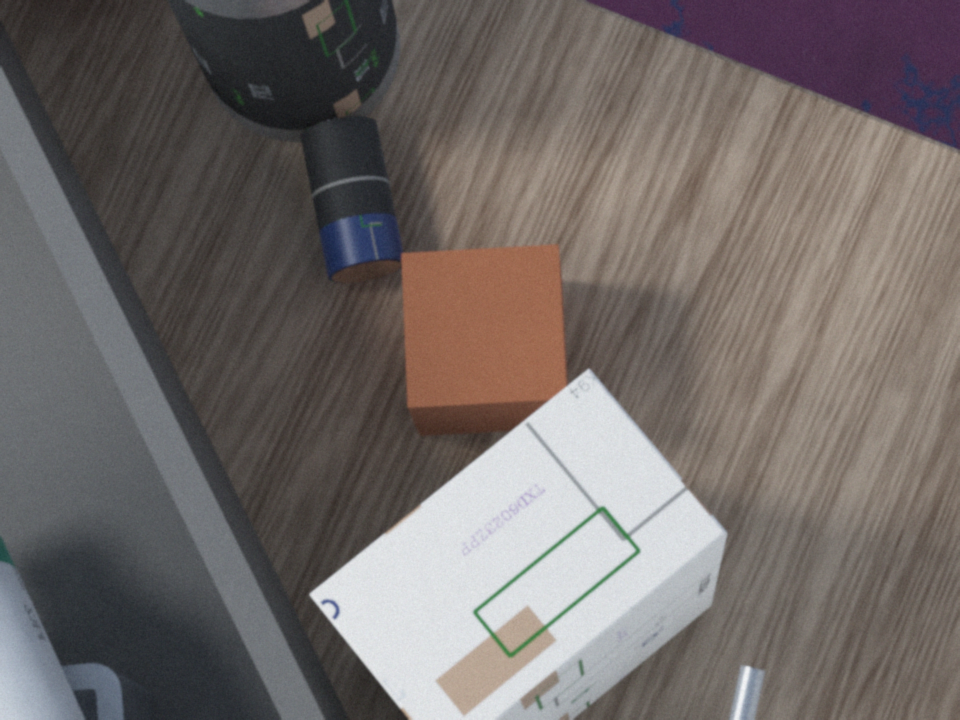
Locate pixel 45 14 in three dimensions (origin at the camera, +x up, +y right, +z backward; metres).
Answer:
(0.118, -0.149, -0.973)

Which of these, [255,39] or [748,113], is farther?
[748,113]

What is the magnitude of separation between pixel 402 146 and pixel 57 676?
230 millimetres

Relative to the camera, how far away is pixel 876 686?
911 millimetres

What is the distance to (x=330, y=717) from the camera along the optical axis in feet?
2.717

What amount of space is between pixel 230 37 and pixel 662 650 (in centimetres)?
24.2

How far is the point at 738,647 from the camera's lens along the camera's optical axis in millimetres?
916

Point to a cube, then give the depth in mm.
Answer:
(482, 337), 891 mm

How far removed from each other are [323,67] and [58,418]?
152 millimetres

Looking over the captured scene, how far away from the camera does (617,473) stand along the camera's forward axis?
30.11 inches

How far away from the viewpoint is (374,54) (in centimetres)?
91.8

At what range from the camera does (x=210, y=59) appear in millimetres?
891

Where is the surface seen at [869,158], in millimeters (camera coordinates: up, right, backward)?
(67, 130, -947)

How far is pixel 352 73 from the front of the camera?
0.912 metres

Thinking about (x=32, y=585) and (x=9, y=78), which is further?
(x=32, y=585)

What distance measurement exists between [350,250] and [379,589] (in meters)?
0.190

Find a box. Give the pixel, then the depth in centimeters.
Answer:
(532, 571), 76.1 centimeters

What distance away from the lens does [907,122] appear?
175.2cm
